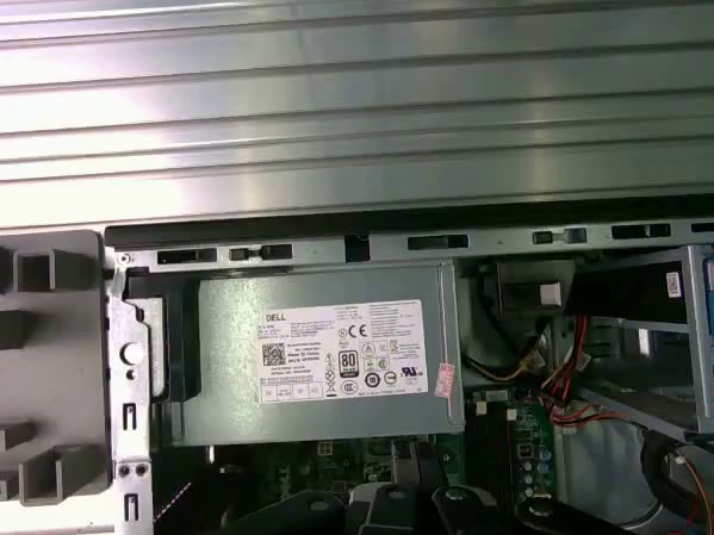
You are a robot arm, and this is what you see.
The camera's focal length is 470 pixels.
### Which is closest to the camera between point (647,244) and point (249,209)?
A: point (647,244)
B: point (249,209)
A

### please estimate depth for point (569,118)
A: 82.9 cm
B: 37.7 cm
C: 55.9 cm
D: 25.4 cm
B

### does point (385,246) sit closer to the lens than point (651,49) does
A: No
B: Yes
B

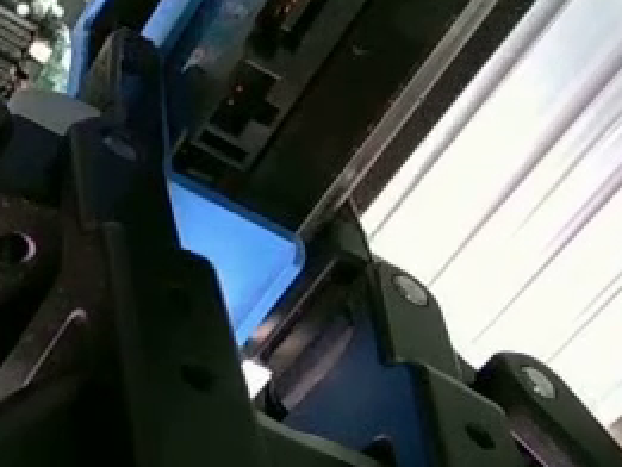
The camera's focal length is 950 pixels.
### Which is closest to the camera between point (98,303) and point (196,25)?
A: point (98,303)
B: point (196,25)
A

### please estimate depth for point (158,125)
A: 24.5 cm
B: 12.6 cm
B

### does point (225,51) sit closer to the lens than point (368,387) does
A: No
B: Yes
A

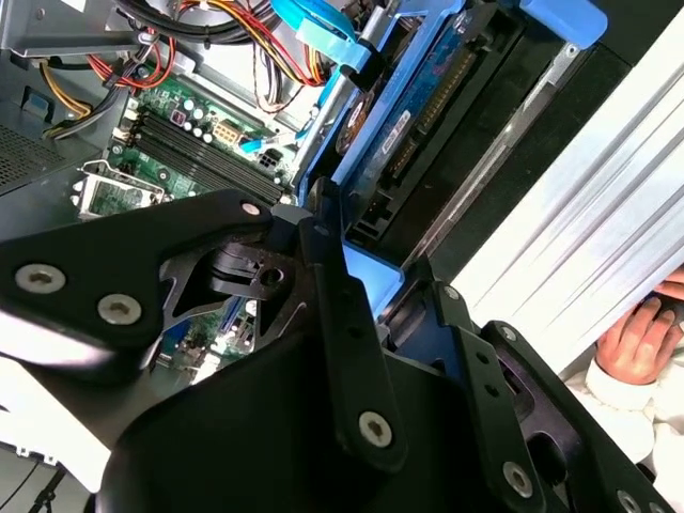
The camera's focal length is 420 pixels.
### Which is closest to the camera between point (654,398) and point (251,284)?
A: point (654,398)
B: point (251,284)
B

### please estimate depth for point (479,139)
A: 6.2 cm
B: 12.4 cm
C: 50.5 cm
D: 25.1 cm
B

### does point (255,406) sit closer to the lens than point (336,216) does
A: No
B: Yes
B

